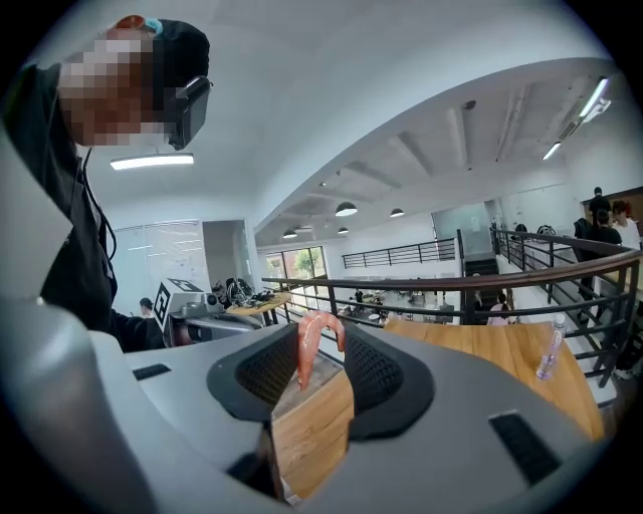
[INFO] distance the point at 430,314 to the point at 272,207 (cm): 223
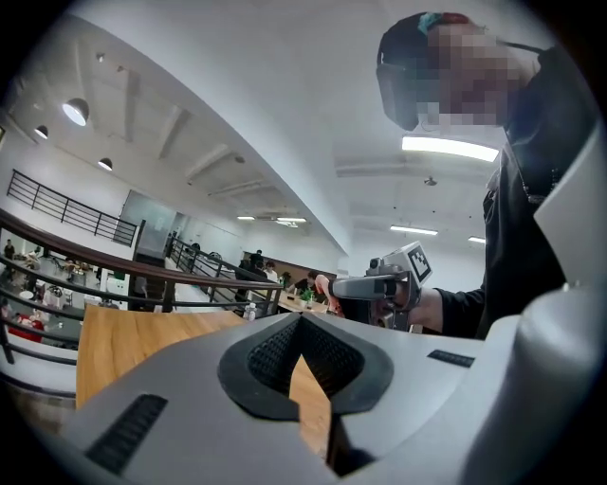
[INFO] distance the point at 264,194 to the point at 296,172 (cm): 315
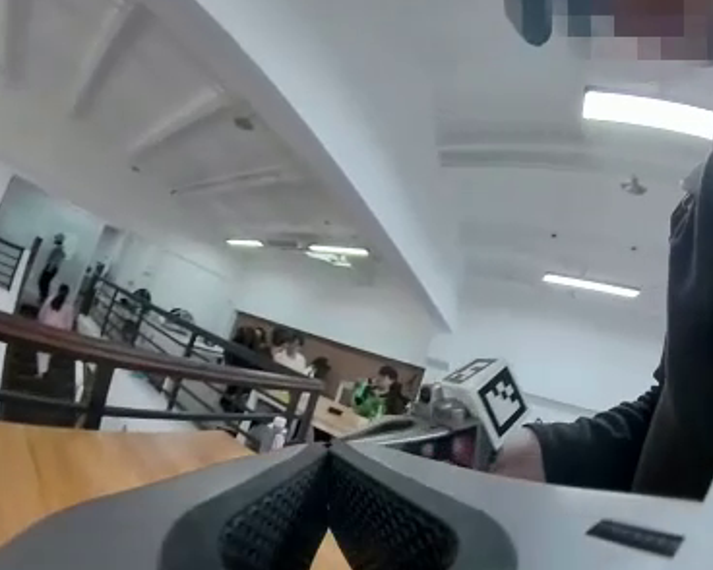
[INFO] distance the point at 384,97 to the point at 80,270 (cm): 621
